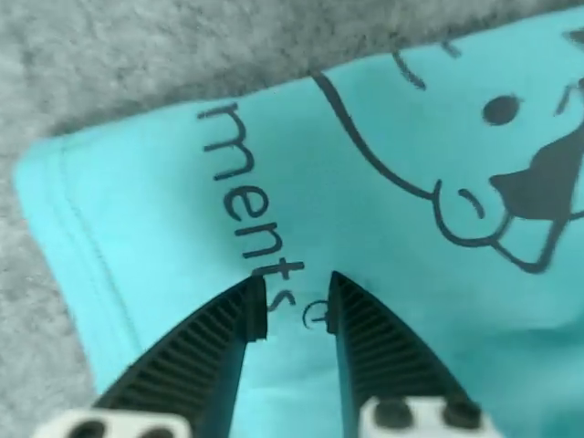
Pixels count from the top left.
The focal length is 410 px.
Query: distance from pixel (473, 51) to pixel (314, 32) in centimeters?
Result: 4.8
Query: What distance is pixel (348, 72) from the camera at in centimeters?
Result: 11.9
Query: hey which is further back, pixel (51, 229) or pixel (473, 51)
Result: pixel (51, 229)
